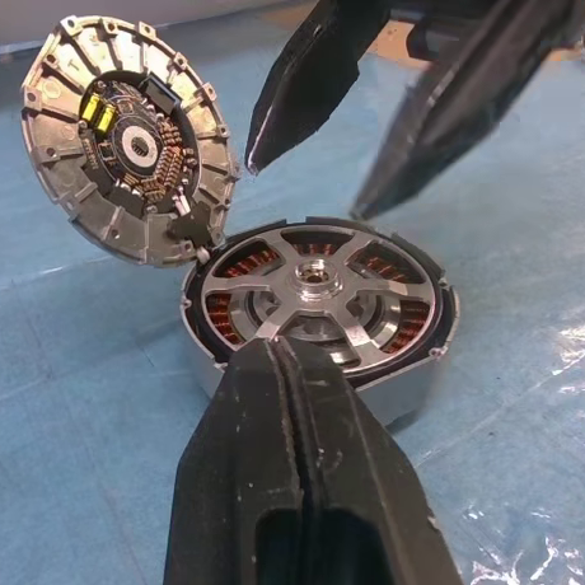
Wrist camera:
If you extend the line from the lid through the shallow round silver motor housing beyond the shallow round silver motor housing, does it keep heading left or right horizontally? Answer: Right
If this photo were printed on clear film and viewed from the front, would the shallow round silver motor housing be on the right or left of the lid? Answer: Right
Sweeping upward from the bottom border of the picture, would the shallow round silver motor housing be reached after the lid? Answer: No
